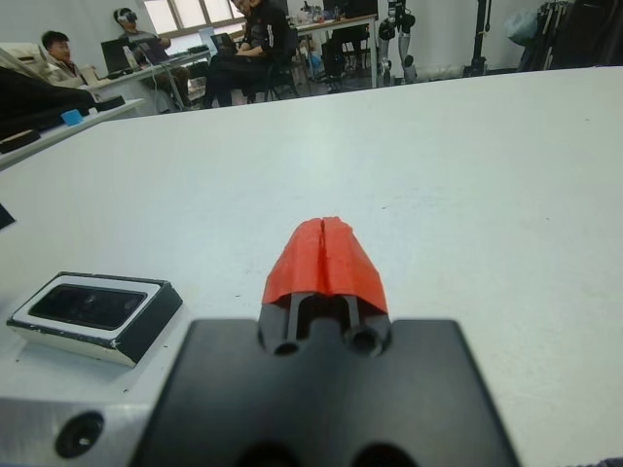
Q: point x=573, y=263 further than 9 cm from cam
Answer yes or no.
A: yes
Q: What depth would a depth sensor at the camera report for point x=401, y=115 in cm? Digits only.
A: 43.0
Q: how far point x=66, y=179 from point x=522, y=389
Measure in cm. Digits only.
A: 63.4
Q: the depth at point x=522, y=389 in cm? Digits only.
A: 11.9
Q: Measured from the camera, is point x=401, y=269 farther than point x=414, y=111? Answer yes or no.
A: no
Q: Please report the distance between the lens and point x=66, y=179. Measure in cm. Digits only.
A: 46.9
